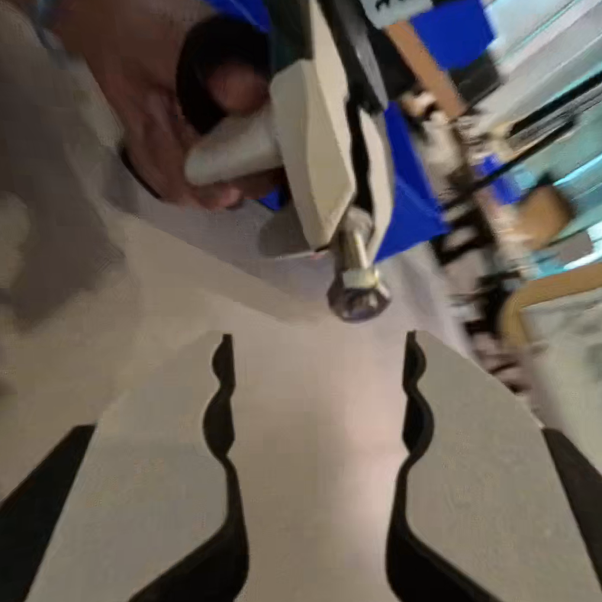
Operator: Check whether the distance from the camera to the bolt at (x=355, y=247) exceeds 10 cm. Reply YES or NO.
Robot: YES
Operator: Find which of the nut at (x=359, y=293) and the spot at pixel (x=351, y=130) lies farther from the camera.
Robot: The spot at pixel (x=351, y=130)
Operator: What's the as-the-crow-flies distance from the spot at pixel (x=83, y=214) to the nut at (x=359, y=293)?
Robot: 19.5 cm
